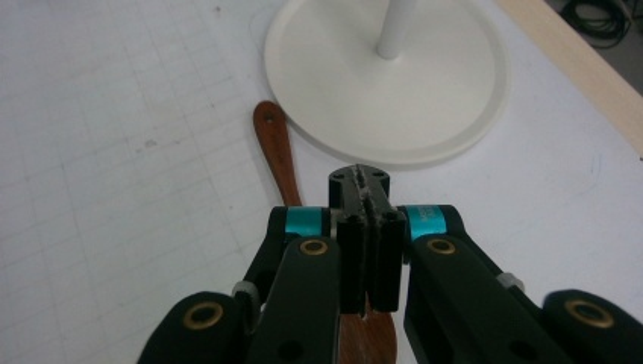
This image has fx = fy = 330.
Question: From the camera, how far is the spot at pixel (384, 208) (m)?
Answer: 0.083m

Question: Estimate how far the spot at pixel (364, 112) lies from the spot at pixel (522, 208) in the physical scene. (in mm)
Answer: 137mm

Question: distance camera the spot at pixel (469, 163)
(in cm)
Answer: 25.5cm

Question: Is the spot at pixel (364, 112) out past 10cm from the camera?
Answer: Yes

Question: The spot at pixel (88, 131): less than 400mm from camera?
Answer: Yes

